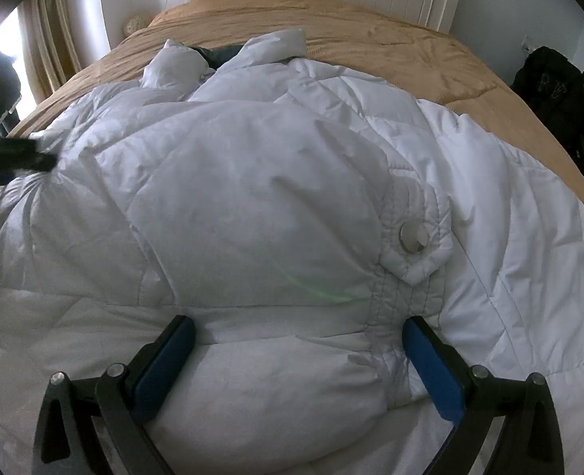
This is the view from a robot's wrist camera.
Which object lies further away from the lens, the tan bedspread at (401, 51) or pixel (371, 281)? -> The tan bedspread at (401, 51).
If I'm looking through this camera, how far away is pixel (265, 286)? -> 8.8 cm.
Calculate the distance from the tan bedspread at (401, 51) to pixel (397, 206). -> 50.4 cm.
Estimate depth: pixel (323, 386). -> 7.2 cm.
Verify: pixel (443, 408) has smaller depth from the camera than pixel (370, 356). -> Yes.
